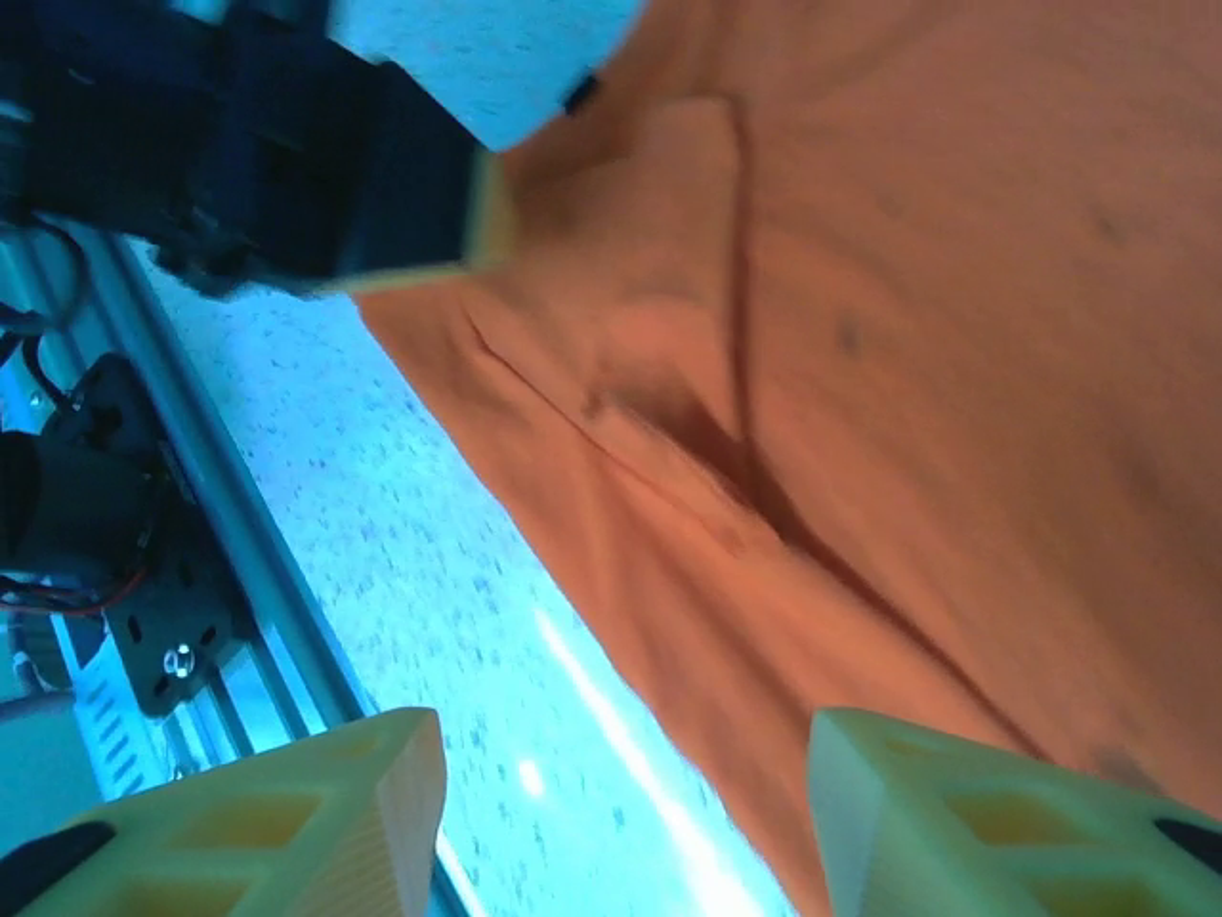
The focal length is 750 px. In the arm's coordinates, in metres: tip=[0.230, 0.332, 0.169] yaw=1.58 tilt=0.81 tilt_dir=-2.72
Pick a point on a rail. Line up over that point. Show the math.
Rail: pixel (256, 526)
Spot straight below the gripper: (817, 696)
Error right in the picture: about -0.250 m
Error up in the picture: about 0.074 m
Picture right, in the arm's axes = (cos(yaw), sin(yaw)) = (cos(1.58), sin(1.58)) = (-0.009, 1.000)
Picture up, in the arm's axes = (-sin(yaw), cos(yaw)) = (-1.000, -0.009)
Move = error right * picture right + error up * picture up = -0.250 * (-0.009, 1.000) + 0.074 * (-1.000, -0.009) = (-0.072, -0.251) m
Target = tip + move = (0.230, 0.332) + (-0.072, -0.251) = (0.158, 0.081) m
Length of the move = sqrt((-0.072)^2 + (-0.251)^2) = 0.261 m
Lined up before the move (within 0.02 m)? 0.261 >= 0.02, so no
